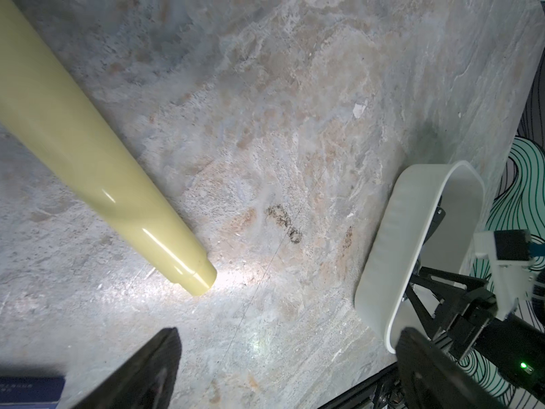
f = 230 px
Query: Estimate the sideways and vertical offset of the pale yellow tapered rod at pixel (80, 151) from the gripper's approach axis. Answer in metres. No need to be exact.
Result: To line the gripper up with the pale yellow tapered rod at pixel (80, 151) in its own frame, it should move 0.10 metres left and 0.06 metres up.
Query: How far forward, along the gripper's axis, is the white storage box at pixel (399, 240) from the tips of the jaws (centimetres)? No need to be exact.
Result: Around 17 centimetres to go.
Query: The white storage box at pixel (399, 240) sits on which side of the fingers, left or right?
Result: Right, that's it.
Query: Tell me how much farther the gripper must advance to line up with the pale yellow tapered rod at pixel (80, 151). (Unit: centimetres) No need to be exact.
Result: The pale yellow tapered rod at pixel (80, 151): 5 centimetres.
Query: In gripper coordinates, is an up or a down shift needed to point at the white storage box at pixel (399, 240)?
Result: In the gripper frame, pointing straight at the white storage box at pixel (399, 240) requires the gripper to move down.
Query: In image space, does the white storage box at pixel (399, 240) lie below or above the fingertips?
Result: In the image, the white storage box at pixel (399, 240) is above the fingertips.
